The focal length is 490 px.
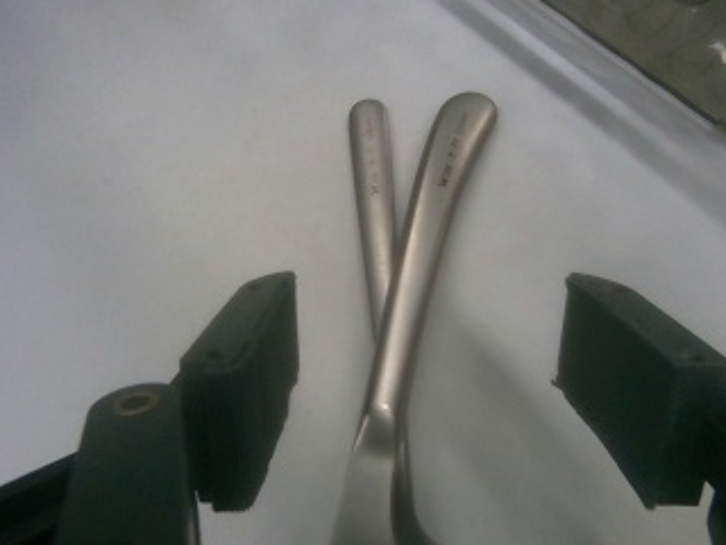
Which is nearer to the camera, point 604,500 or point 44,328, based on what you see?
point 604,500

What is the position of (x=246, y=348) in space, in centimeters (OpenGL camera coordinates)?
(-1.7, -1.1, -7.2)

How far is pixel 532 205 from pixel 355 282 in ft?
0.193

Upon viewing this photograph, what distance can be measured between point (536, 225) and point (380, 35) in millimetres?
93

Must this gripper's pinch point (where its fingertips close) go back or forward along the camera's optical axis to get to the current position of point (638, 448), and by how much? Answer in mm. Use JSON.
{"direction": "back", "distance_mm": 39}

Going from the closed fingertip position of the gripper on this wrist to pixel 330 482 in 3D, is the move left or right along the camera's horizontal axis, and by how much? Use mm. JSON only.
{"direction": "left", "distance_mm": 22}

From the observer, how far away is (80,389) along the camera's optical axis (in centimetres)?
15.0

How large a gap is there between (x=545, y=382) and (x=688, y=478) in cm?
6.4

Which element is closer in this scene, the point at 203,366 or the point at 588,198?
the point at 203,366

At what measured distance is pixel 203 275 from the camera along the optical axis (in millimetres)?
157

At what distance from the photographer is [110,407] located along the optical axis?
0.065 meters

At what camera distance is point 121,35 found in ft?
0.655

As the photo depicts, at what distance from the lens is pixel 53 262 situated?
0.549 feet

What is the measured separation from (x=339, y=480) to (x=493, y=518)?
0.040 m

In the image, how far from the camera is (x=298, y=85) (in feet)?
0.584

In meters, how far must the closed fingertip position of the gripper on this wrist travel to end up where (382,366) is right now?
0.027

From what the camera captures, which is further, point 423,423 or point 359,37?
point 359,37

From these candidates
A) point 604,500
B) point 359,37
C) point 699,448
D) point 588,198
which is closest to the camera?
point 699,448

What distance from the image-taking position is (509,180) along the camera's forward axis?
6.01 inches

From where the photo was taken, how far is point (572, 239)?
0.470 ft

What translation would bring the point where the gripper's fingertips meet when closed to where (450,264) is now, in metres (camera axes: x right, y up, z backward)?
(0.012, 0.009, -0.035)

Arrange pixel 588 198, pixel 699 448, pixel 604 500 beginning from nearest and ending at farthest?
1. pixel 699 448
2. pixel 604 500
3. pixel 588 198

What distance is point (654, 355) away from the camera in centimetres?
6.9

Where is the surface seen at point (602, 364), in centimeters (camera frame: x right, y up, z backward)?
(4.1, -1.6, -8.2)

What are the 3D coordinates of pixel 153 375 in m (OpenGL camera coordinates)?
(-0.062, -0.030, -0.148)

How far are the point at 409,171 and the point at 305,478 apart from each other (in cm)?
9.6

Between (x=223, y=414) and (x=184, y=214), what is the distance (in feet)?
0.370
